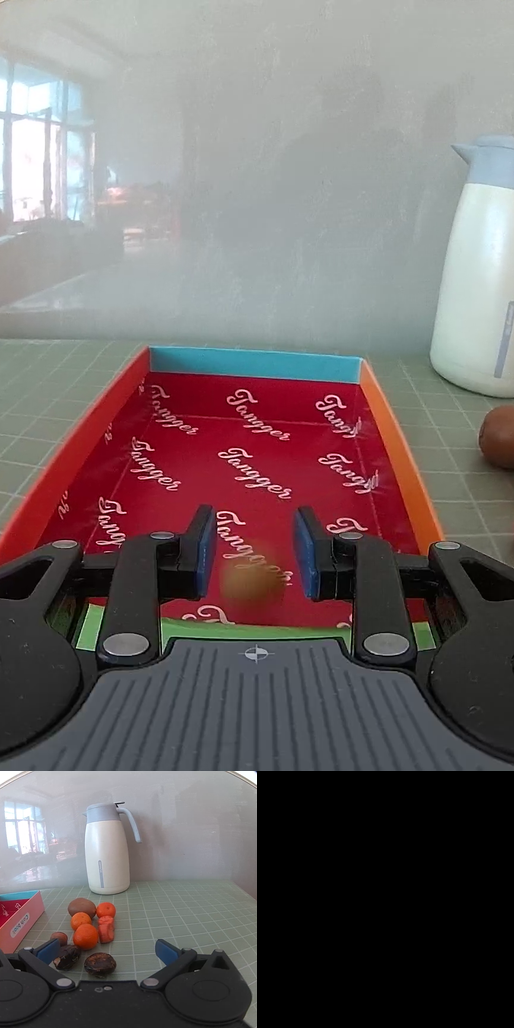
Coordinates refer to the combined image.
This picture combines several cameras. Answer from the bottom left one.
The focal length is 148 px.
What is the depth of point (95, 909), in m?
0.297
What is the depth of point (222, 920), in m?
0.249
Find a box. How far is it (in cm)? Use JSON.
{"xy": [20, 925], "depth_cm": 25.5}
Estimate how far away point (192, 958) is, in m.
0.072
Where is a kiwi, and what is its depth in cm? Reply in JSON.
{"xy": [81, 908], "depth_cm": 28.5}
